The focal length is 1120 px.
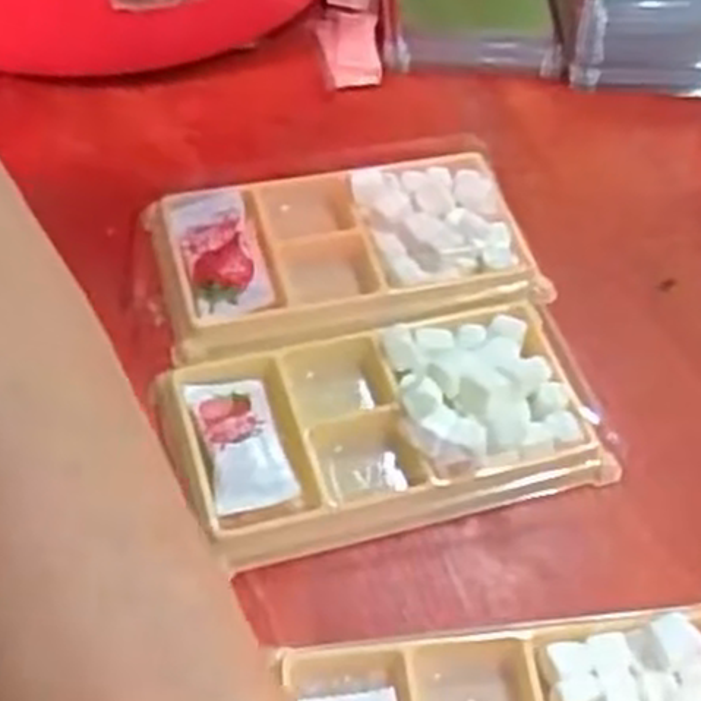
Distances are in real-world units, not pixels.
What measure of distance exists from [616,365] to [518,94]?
5.99 inches

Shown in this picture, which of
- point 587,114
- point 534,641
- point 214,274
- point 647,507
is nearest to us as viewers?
point 534,641

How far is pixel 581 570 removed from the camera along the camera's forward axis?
0.340m

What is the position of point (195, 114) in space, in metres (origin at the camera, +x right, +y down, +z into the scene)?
(-0.063, -0.097, 0.478)

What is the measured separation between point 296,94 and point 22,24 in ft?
0.358

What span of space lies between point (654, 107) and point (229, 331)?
221 mm

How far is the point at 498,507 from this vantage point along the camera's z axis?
35.1 cm

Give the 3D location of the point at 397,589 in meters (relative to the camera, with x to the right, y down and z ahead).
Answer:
(0.014, 0.072, 0.336)

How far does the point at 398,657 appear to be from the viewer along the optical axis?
0.307 meters

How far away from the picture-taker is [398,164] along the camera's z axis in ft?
1.428

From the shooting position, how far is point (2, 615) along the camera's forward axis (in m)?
0.194

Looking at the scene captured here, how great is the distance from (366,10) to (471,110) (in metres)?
0.072

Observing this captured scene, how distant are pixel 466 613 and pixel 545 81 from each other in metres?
0.257

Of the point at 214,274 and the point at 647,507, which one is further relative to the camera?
the point at 214,274

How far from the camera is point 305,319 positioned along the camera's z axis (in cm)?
38.9

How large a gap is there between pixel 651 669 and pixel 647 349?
12.9 cm

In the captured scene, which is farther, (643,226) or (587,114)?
(587,114)

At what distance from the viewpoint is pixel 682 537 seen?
0.346 metres

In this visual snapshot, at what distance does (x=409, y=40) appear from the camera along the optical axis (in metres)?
0.488

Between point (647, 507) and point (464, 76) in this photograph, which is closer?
point (647, 507)

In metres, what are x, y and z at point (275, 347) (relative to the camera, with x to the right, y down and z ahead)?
(-0.024, -0.001, 0.383)

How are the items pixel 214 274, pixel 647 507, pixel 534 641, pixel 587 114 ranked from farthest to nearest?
pixel 587 114
pixel 214 274
pixel 647 507
pixel 534 641

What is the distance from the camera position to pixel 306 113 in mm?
477
